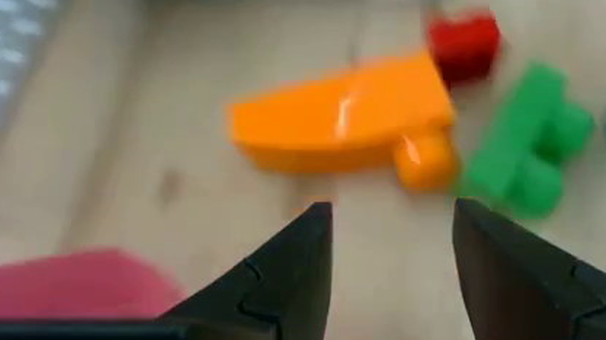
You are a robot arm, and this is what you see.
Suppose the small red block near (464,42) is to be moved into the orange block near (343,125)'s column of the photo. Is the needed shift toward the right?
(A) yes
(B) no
B
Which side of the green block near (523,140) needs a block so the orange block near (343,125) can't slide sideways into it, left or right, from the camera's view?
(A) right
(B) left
B
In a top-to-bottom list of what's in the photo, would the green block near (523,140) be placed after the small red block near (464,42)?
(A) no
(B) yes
B
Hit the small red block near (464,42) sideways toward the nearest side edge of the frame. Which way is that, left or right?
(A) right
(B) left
A
